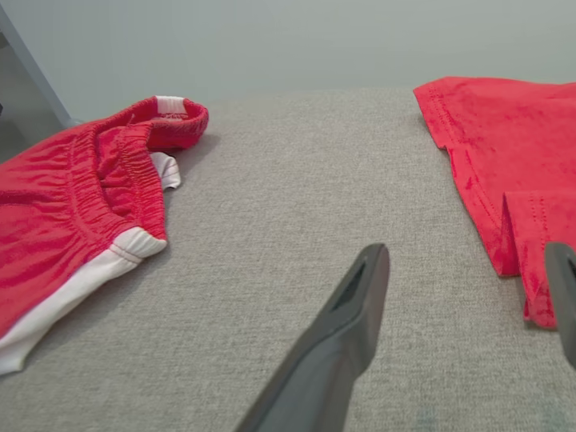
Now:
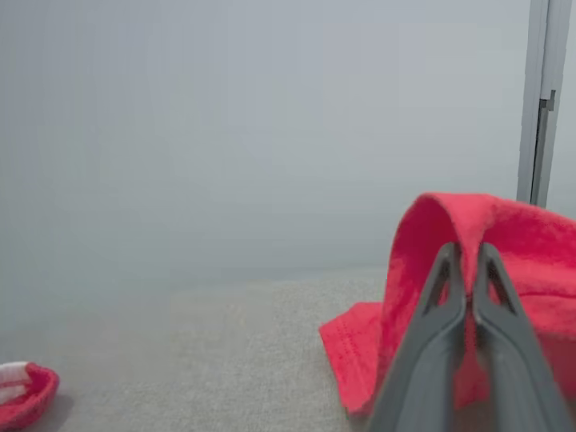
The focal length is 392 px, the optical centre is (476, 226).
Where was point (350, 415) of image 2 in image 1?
[440, 149]
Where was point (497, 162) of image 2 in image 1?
out of view
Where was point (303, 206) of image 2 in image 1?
[390, 42]
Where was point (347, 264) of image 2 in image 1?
hidden
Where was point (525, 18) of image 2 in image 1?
out of view
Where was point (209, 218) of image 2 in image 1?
[307, 49]
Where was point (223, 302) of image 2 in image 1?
[329, 91]
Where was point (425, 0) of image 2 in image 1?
out of view
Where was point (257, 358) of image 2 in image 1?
[361, 118]
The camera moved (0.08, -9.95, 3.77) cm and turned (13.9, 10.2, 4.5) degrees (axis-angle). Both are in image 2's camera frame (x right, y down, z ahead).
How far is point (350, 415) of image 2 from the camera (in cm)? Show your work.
Same point in image 1: (440, 149)
Lens distortion: small
Without the rotation = (440, 149) rotated by (-13.9, -10.2, -4.5) degrees = (366, 250)
Shift in y = 250 - 415 = -165 px
Pixels from centre = 250 - 226 = 24 px
Depth = (focal length · move down - pixels from centre · move ahead) / shift = (392 · (-9.95) - 24 · 3.77) / (-165) = (-3900.4 - 90.48) / (-165) = -3990.88 / (-165) = 24.2 cm
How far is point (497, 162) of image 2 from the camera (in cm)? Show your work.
Same point in image 1: out of view, so can't triangulate
Estimated depth ≈ 69.1 cm
